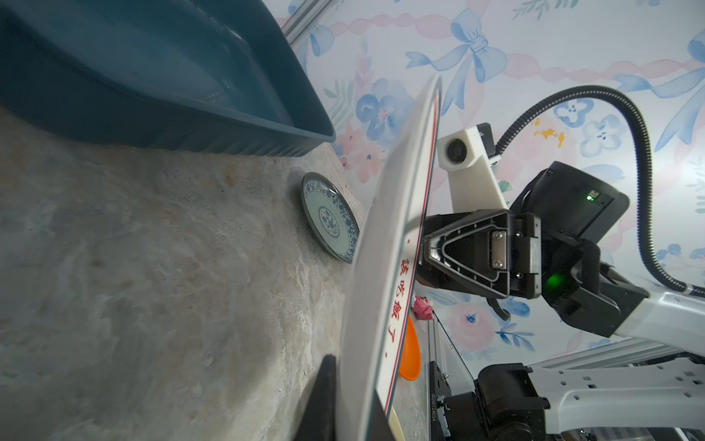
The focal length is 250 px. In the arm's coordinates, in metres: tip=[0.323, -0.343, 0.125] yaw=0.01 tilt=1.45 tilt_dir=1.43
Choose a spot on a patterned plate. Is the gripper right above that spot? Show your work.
Patterned plate: at (329, 213)
Where the gripper would land: (189, 427)
Error right in the image ≈ 0.088 m
Error up in the image ≈ 0.286 m
Image right, in the arm's axes = (cos(yaw), sin(yaw)) = (cos(0.01), sin(0.01)) = (1.000, 0.010)
Image up, in the arm's axes = (-sin(yaw), cos(yaw)) = (-0.010, 1.000)
Move = error right × image right + error up × image up = 0.088 × (1.000, 0.010) + 0.286 × (-0.010, 1.000) = (0.085, 0.287) m
New position = tip + move = (0.323, -0.343) + (0.085, 0.287) = (0.408, -0.056) m
Length of the move = √(0.085² + 0.287²) = 0.299 m
Lined up (within 0.02 m)? 0.299 ≥ 0.02, so no
